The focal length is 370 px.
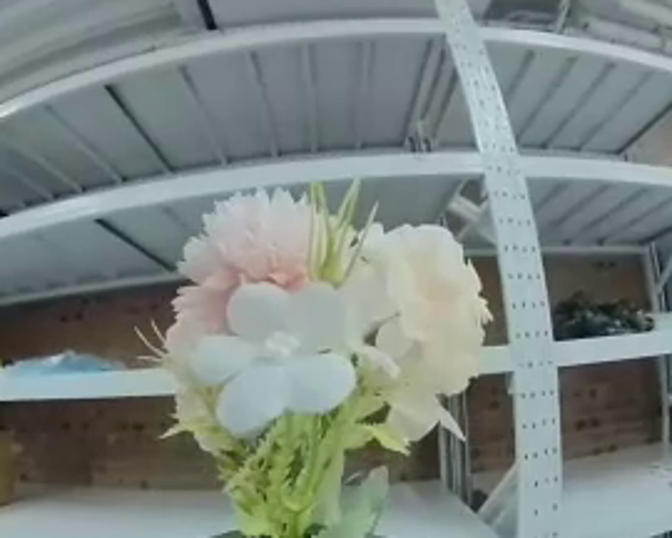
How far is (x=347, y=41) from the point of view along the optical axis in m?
0.93

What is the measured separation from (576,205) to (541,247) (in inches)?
13.31

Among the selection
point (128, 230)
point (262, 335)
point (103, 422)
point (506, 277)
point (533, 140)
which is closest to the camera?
point (262, 335)

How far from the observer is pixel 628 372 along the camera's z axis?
4.328 feet

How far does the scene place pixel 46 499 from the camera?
3.057ft

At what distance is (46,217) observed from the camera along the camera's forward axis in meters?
0.78

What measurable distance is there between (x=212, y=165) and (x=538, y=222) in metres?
1.21

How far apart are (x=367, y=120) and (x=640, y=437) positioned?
1627 mm

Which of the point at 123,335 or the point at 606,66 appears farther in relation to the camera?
the point at 123,335

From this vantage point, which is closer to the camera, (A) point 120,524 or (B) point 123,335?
(A) point 120,524

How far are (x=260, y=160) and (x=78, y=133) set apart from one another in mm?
665

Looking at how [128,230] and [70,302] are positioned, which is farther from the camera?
[70,302]

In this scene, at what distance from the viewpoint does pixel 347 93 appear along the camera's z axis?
1.18m

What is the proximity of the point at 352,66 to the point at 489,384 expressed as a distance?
1.14m

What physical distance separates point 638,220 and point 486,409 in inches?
34.35

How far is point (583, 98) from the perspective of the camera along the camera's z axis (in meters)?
1.19

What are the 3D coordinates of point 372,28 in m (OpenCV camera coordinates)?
(0.096, -0.611, 0.915)

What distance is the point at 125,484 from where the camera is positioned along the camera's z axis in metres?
1.18

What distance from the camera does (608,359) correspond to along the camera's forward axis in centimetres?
71.2

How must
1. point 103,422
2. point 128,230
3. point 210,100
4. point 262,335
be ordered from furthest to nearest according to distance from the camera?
1. point 103,422
2. point 210,100
3. point 128,230
4. point 262,335

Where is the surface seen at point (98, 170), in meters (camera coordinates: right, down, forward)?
(-0.920, -0.423, 1.342)

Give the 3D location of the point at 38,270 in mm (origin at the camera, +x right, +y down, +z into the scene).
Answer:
(-1008, -38, 1081)

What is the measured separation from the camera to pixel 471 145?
4.957ft
